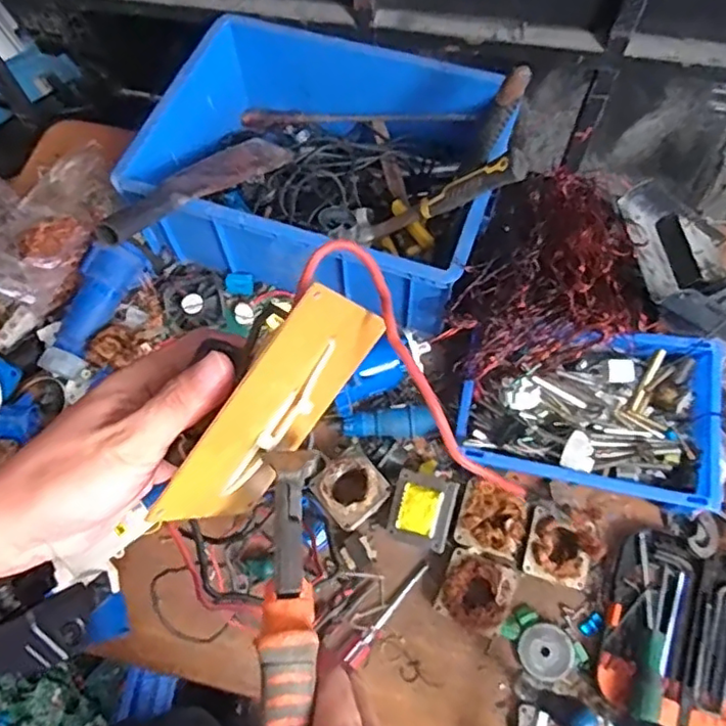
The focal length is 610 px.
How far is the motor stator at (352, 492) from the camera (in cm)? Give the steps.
Edge pixels: (328, 461), (373, 515)
Physical size across the view ≈ 8.9 cm
Size in pixels = √((373 - 328)² + (515 - 461)²) = 70 px
Distance = focal length × physical size / size in pixels = 610 × 8.9 / 70 = 77.6 cm
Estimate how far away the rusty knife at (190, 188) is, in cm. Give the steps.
Edge pixels: (95, 235), (282, 146)
Physical size across the view ≈ 28.0 cm
Size in pixels = √((282 - 95)² + (235 - 146)²) = 207 px
Distance = focal length × physical size / size in pixels = 610 × 28.0 / 207 = 82.5 cm
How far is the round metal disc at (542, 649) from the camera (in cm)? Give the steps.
Edge pixels: (545, 622), (545, 683)
Physical size across the view ≈ 7.2 cm
Size in pixels = 683 - 622 = 61 px
Distance = focal length × physical size / size in pixels = 610 × 7.2 / 61 = 72.0 cm
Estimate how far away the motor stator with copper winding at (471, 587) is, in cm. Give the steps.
Edge pixels: (494, 558), (467, 631)
Physical size across the view ≈ 9.3 cm
Size in pixels = √((494 - 467)² + (631 - 558)²) = 78 px
Distance = focal length × physical size / size in pixels = 610 × 9.3 / 78 = 72.7 cm
